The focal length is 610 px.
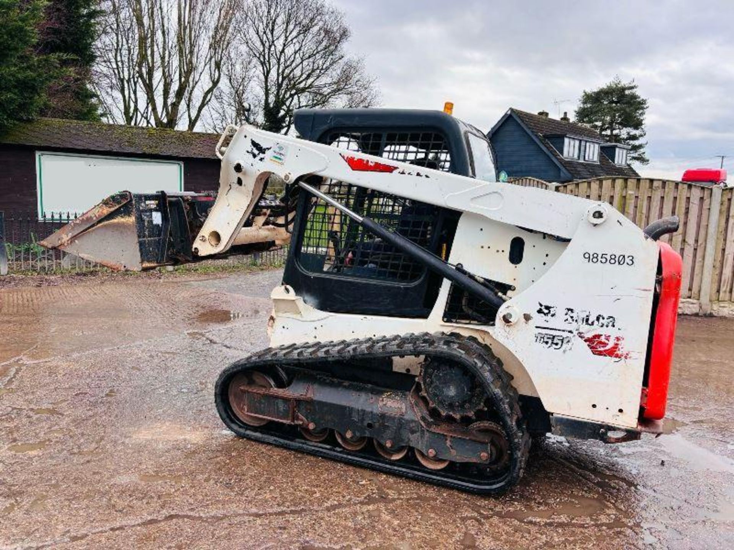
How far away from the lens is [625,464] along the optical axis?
432 cm

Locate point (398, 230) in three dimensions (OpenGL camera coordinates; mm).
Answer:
(213, 295, -4062)

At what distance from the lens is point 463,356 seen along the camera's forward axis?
11.3 ft

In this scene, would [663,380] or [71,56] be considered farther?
[71,56]

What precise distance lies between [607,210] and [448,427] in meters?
1.57

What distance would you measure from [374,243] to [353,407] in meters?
1.11

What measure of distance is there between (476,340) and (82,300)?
7517 millimetres

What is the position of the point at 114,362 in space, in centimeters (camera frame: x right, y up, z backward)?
(-257, -89, -620)

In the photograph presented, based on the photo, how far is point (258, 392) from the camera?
4215 mm

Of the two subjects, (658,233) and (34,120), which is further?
(34,120)

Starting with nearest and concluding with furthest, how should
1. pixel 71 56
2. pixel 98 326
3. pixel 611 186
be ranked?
pixel 98 326 → pixel 611 186 → pixel 71 56

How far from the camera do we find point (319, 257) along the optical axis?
4.35m

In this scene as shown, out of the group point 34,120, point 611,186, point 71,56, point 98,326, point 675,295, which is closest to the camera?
point 675,295

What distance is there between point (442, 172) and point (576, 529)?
2199mm

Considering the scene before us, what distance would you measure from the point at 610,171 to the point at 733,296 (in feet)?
102

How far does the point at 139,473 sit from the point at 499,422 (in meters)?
2.26

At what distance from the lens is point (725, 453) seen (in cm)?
456

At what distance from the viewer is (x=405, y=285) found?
3.99m

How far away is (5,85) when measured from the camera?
14227 mm

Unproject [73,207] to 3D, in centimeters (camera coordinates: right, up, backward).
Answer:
(-754, 172, -1562)

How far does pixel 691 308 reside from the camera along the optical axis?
9359 millimetres

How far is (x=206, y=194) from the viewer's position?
5.05 metres

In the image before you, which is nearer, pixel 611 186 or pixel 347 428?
pixel 347 428
